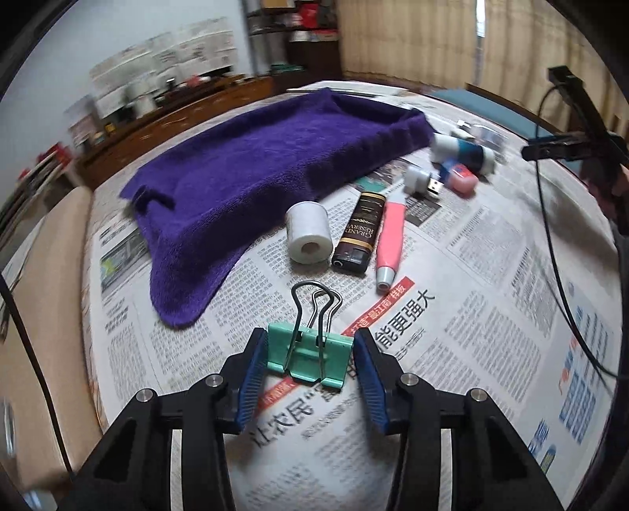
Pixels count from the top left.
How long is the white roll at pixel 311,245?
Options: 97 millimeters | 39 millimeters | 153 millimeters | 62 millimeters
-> 39 millimeters
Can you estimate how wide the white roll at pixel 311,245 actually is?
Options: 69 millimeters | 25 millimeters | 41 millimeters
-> 25 millimeters
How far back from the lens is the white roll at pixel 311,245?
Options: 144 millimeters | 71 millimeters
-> 144 millimeters
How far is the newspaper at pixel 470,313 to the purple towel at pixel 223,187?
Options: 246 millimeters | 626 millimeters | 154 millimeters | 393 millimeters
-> 246 millimeters
